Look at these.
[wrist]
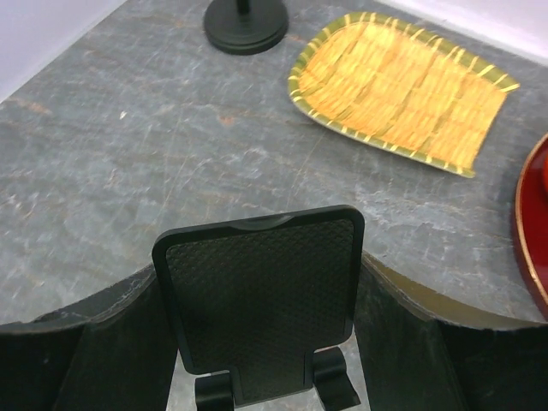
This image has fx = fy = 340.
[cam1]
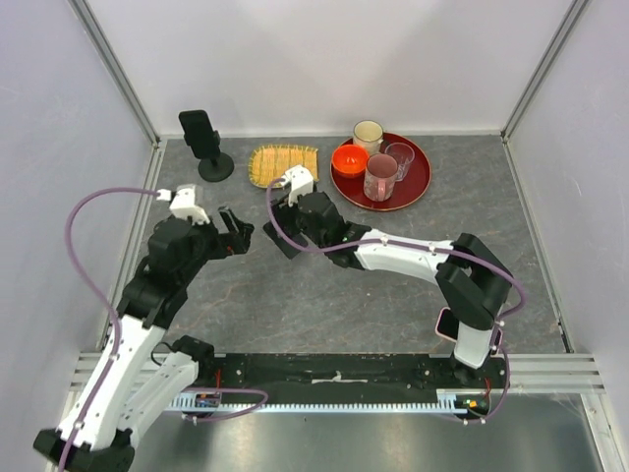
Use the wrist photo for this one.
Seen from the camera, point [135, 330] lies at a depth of 8.9cm.
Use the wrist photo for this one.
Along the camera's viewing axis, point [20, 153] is 38.2cm out.
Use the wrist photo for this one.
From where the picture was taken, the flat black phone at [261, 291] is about 11.6cm away.
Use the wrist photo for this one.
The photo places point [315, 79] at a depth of 37.2cm.
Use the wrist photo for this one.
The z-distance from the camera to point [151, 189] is 35.2cm.
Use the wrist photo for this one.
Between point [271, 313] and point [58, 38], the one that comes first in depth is point [271, 313].
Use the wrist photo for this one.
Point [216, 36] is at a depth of 41.7cm.
